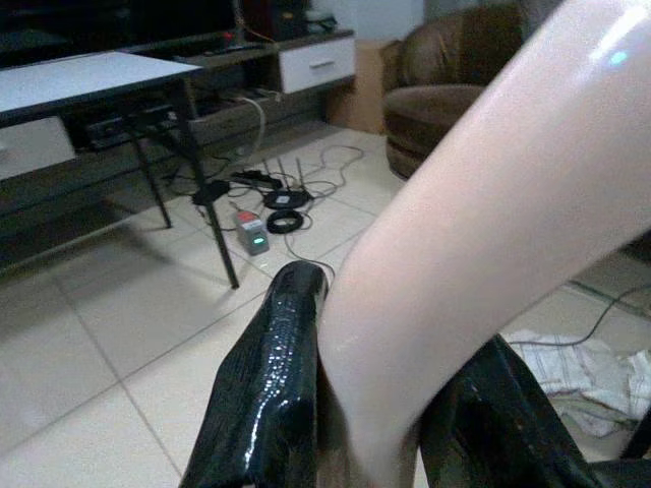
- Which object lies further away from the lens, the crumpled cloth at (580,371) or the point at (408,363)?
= crumpled cloth at (580,371)
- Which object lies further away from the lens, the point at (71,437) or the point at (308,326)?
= point at (71,437)
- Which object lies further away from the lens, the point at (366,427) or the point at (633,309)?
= point at (633,309)
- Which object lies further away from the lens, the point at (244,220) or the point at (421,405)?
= point at (244,220)
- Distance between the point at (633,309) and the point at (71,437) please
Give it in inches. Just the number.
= 51.6
